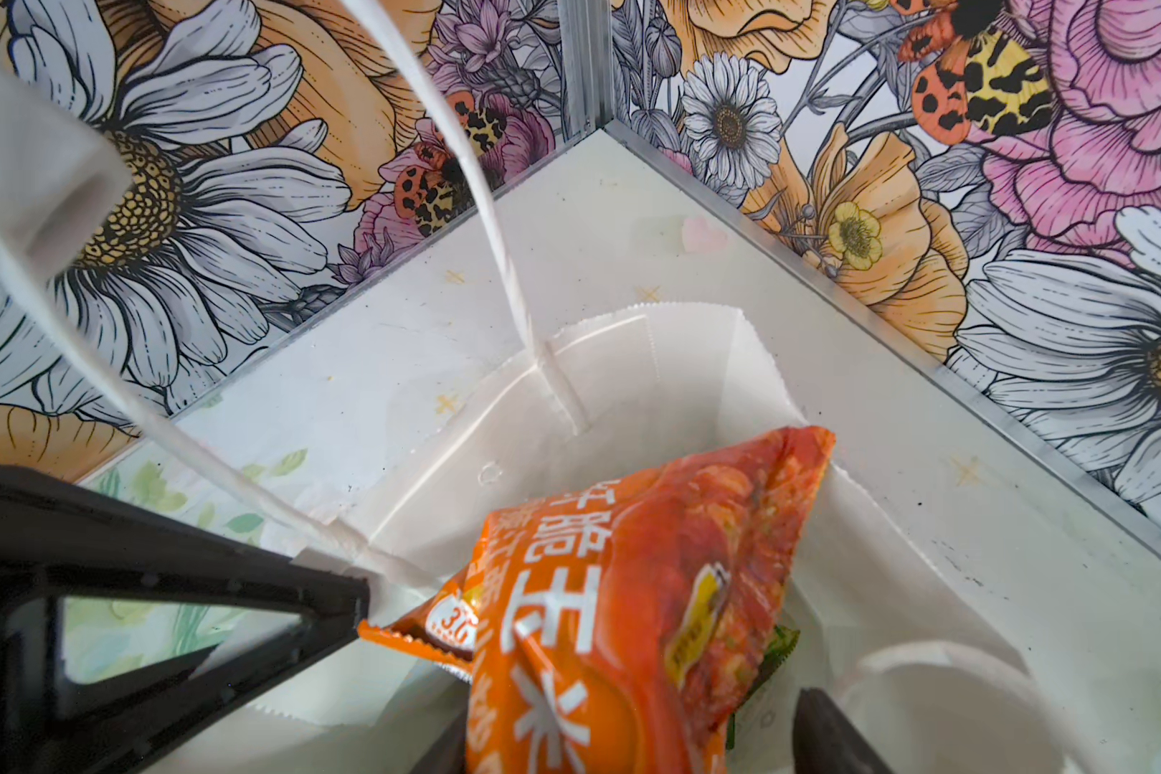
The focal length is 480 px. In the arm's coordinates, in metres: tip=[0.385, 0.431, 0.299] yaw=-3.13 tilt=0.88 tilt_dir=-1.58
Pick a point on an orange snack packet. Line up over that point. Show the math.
Orange snack packet: at (601, 621)
Where the gripper would land: (642, 718)
Error right in the image ≈ -0.007 m
Error up in the image ≈ 0.015 m
Image right, in the arm's axes = (cos(yaw), sin(yaw)) = (cos(-3.13), sin(-3.13)) = (-1.000, -0.012)
Image up, in the arm's axes = (-sin(yaw), cos(yaw)) = (0.012, -1.000)
Move = error right × image right + error up × image up = -0.007 × (-1.000, -0.012) + 0.015 × (0.012, -1.000) = (0.007, -0.015) m
New position = tip + move = (0.385, 0.431) + (0.007, -0.015) = (0.392, 0.416) m
Distance to move = √(0.007² + (-0.015)²) = 0.017 m
Lined up before the move (within 0.02 m)? 0.017 < 0.02, so yes
